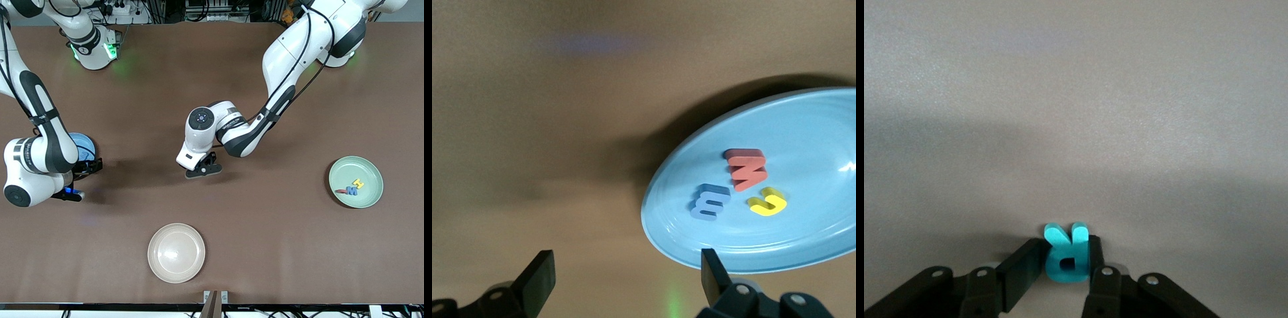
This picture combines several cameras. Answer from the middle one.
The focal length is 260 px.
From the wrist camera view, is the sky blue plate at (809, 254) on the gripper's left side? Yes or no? no
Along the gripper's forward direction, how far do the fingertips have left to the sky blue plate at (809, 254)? Approximately 6cm.
